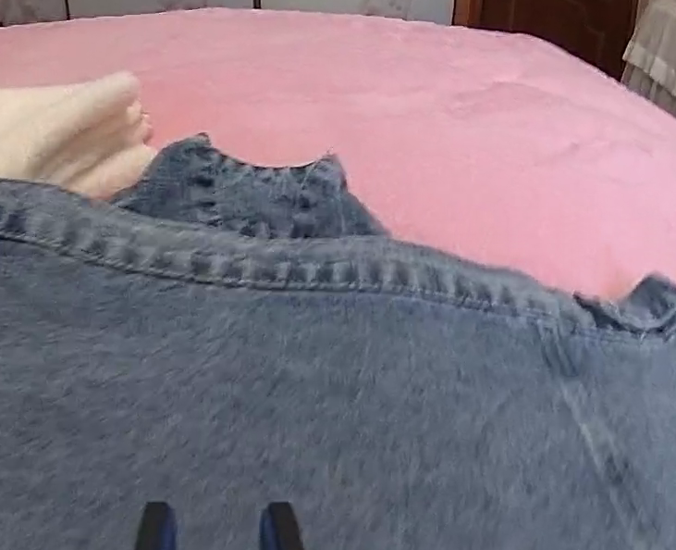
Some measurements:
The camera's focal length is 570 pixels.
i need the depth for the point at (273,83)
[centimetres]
approximately 64.4 cm

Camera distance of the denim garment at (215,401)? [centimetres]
approximately 20.1 cm

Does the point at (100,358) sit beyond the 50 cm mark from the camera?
no

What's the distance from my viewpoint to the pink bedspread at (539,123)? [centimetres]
approximately 62.4 cm

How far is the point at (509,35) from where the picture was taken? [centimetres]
approximately 130.2 cm

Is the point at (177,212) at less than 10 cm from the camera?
no

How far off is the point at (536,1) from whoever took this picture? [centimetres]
approximately 249.1 cm

